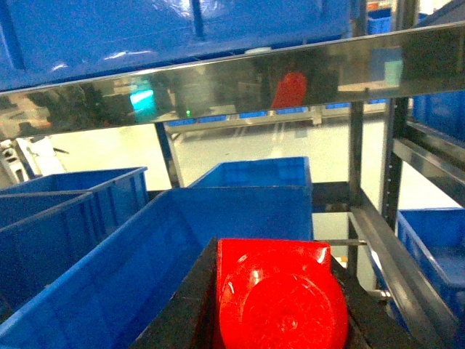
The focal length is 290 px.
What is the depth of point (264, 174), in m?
1.059
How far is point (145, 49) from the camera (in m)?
0.268
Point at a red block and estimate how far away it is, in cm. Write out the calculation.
Position in the image: (280, 297)
Opposite edges: (216, 294), (342, 294)
Size in pixels = 342 - 216 = 126 px
Physical size ≈ 2.9 cm
Distance = focal length · physical size / size in pixels = 290 · 2.9 / 126 = 6.7 cm
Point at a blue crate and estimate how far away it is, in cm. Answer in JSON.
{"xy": [99, 305], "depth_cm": 43.6}
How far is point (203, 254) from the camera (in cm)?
7.7
